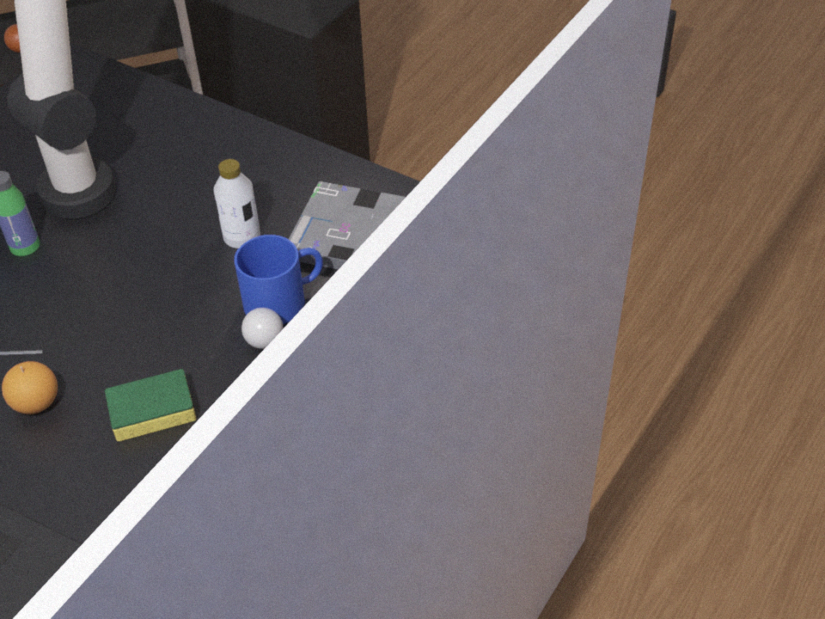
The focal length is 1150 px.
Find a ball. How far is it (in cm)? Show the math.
Location: (261, 327)
Endpoints: (246, 341), (275, 312)
Apparent span = √((275 − 246)² + (341 − 312)²) = 41 px
Actual span ≈ 5.6 cm
Distance = focal length × actual span ÷ apparent span = 1150 × 5.6 ÷ 41 = 157.1 cm
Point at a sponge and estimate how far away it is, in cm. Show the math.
Location: (149, 405)
Endpoints: (109, 415), (189, 394)
Apparent span = √((189 − 109)² + (415 − 394)²) = 83 px
Actual span ≈ 10.5 cm
Distance = focal length × actual span ÷ apparent span = 1150 × 10.5 ÷ 83 = 145.5 cm
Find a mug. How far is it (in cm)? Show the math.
Location: (271, 264)
Endpoints: (261, 307), (286, 239)
Apparent span = √((286 − 261)² + (307 − 239)²) = 72 px
Actual span ≈ 10.5 cm
Distance = focal length × actual span ÷ apparent span = 1150 × 10.5 ÷ 72 = 167.7 cm
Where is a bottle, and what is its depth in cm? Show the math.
Location: (235, 205)
Endpoints: (216, 206), (254, 199)
Apparent span = √((254 − 216)² + (206 − 199)²) = 39 px
Actual span ≈ 5.6 cm
Distance = focal length × actual span ÷ apparent span = 1150 × 5.6 ÷ 39 = 165.1 cm
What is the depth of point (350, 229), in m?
1.731
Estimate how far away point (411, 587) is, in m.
1.394
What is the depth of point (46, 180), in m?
1.806
